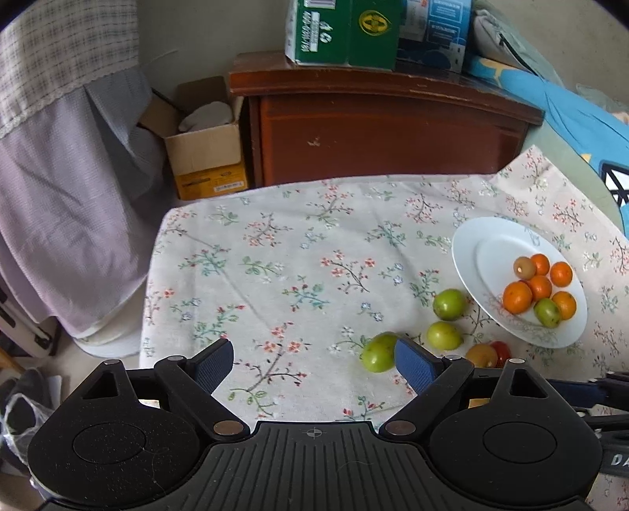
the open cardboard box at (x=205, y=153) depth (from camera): 16.9 inches.
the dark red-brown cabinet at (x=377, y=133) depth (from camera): 13.7 inches.
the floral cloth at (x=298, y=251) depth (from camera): 12.3 inches.
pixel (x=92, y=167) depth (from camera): 12.1 inches.
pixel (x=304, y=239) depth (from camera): 12.8 inches.
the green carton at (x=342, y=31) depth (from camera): 9.2 inches.
